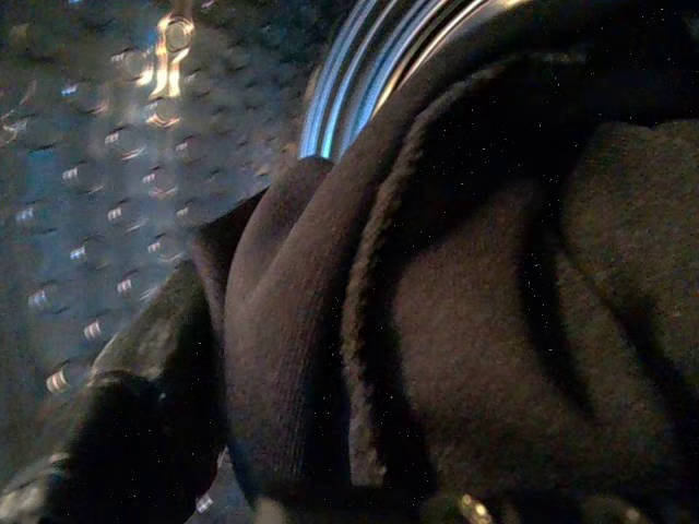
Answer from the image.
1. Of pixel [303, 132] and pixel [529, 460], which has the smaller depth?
Pixel [529, 460]
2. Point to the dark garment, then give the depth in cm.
[459, 284], 6 centimetres
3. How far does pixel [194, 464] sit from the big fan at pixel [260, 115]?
This photo doesn't show any big fan.
